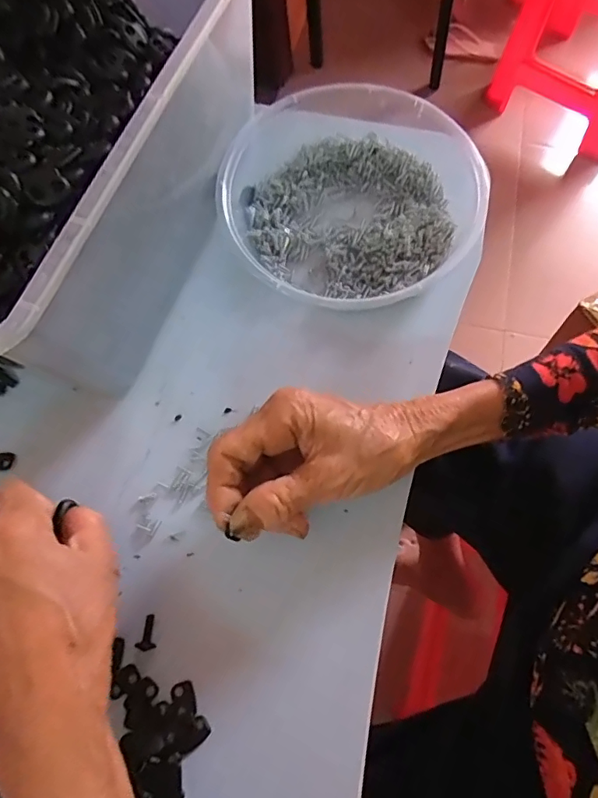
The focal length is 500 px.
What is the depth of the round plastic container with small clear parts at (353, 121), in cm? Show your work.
Edge pixels: (216, 195), (489, 195)
Real span ≈ 20.3 cm
Span in pixels = 489 - 216 = 273 px
Depth = focal length · real span / span in pixels = 500 · 20.3 / 273 = 37.2 cm
